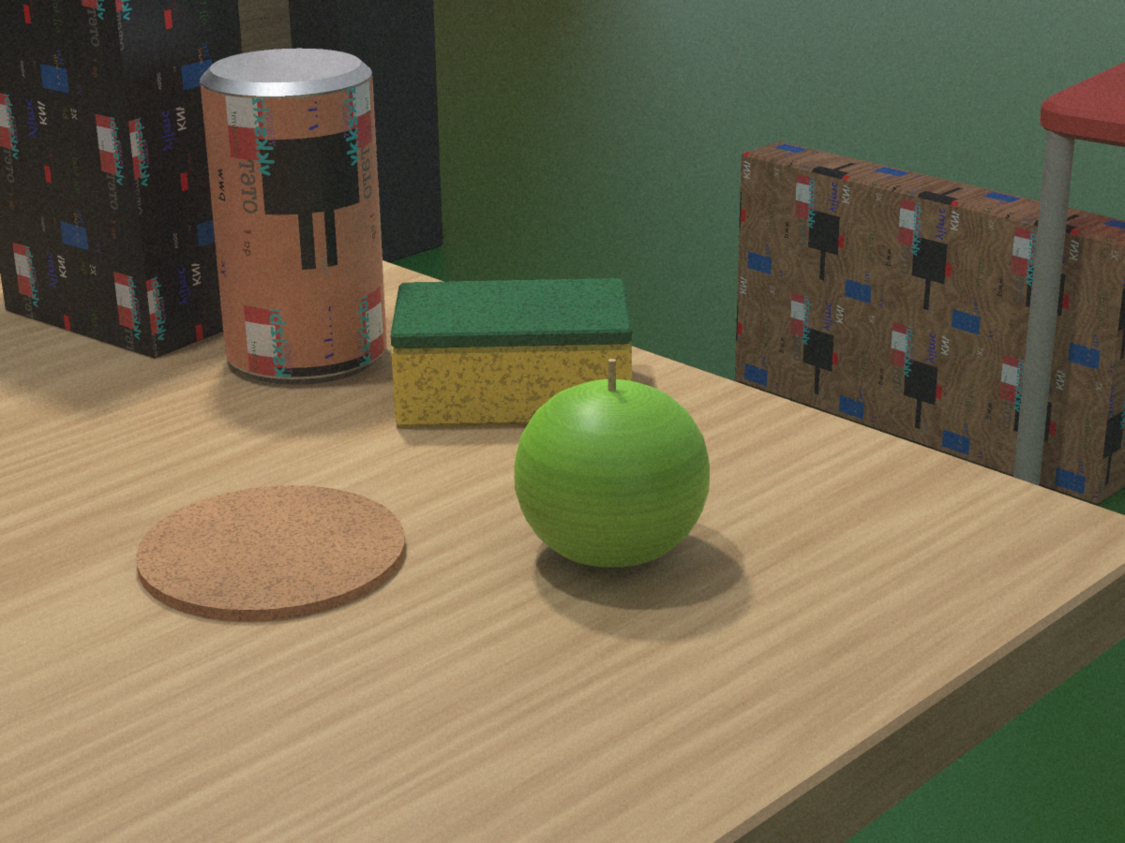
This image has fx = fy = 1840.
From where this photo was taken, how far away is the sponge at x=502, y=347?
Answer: 0.683 m
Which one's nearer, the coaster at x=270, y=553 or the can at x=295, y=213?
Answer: the coaster
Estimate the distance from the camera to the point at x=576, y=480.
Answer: 0.561 m
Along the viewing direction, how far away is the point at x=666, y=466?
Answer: 0.563 m
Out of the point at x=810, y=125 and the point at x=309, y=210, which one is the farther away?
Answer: the point at x=810, y=125
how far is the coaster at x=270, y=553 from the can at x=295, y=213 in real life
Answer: 0.162 m
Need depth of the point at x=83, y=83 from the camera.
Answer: 0.730 m
